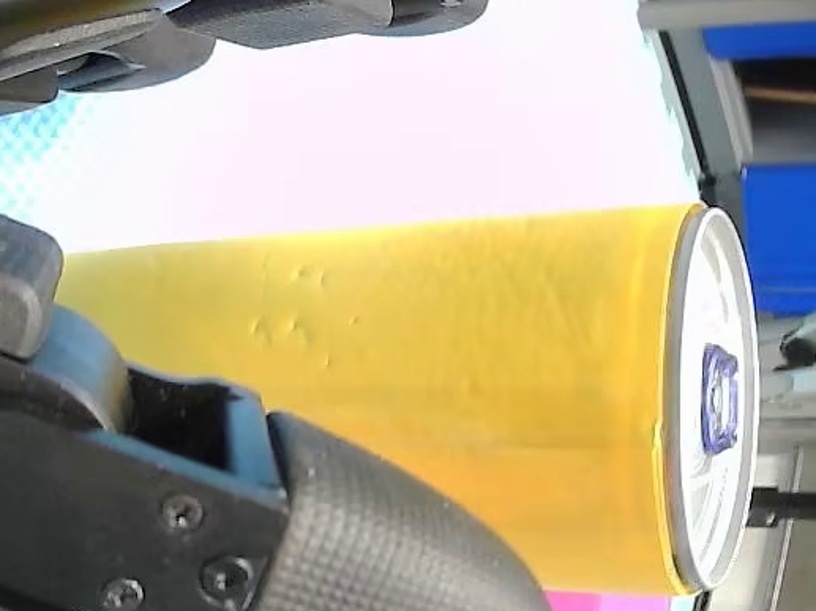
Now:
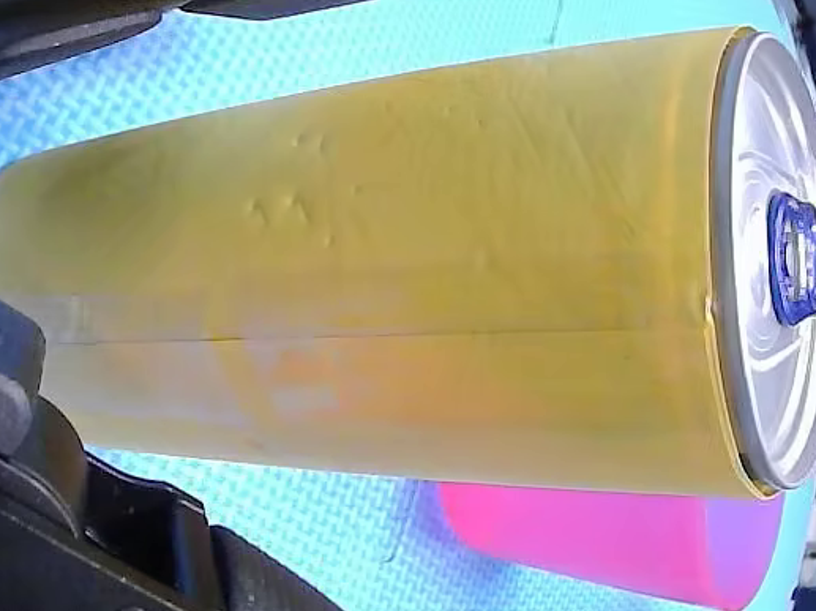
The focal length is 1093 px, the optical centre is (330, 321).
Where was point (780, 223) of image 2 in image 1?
[712, 370]
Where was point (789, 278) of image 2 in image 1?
[715, 416]
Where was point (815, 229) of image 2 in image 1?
[736, 377]
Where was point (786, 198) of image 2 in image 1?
[717, 349]
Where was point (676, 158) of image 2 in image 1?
[638, 312]
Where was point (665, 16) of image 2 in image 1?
[578, 177]
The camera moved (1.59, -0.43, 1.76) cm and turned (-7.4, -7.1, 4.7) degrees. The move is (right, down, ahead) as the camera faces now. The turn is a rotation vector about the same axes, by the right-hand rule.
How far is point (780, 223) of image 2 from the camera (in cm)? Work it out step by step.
In image 1: (712, 370)
Lens distortion: too large to triangulate
Estimated depth ≈ 10.2 cm
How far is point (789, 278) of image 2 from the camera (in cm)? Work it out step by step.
In image 1: (715, 416)
Lens distortion: too large to triangulate
Estimated depth ≈ 10.5 cm
